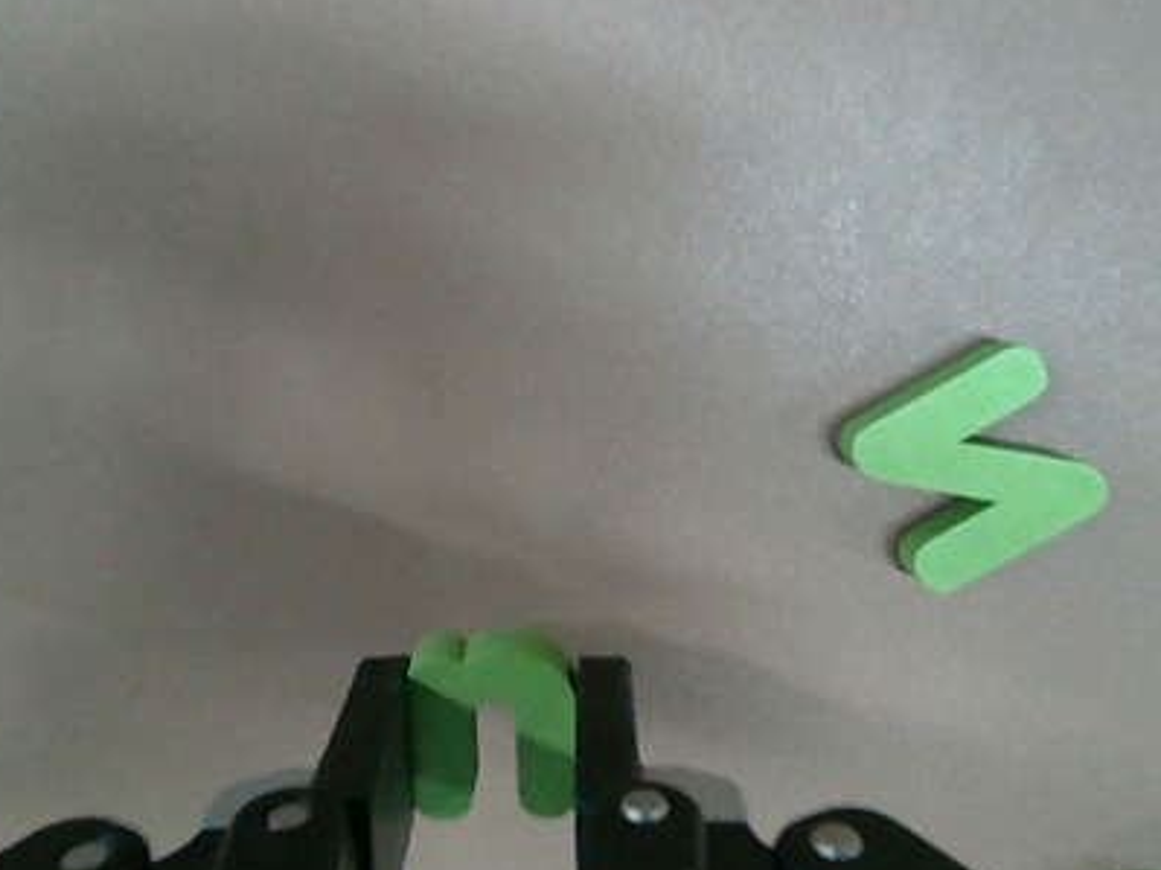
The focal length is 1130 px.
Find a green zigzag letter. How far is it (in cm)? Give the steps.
Position in the image: (973, 467)
Edge pixels: (922, 373), (1021, 554)
Size in the image = √((1021 − 922)² + (554 − 373)²) = 206 px
True size ≈ 3.1 cm
Distance from the camera = focal length × true size / size in the image = 1130 × 3.1 / 206 = 17.0 cm
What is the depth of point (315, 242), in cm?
17.0
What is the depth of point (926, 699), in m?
0.179
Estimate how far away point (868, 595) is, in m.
0.177
